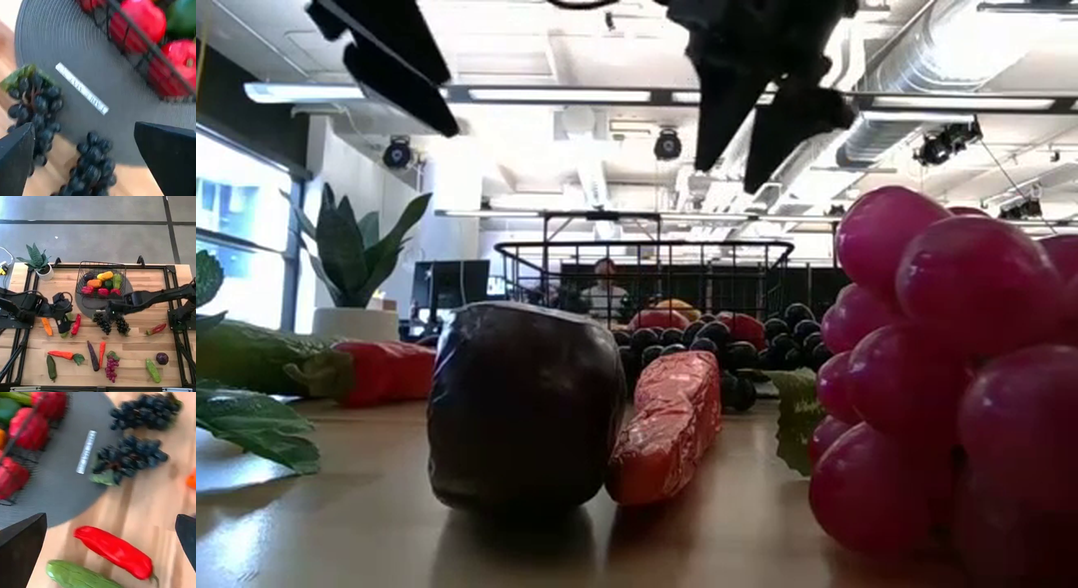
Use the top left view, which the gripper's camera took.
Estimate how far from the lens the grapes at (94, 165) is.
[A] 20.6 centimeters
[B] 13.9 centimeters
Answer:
A
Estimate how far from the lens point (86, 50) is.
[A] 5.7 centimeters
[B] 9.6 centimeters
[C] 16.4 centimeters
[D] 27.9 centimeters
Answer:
D
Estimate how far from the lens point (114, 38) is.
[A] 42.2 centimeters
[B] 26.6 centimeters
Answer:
B
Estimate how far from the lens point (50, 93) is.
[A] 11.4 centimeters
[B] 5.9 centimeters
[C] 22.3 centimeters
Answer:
C
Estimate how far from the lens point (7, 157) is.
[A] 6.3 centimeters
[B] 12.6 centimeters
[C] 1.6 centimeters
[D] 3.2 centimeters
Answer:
A
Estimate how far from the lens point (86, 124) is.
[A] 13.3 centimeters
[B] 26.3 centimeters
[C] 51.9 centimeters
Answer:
B
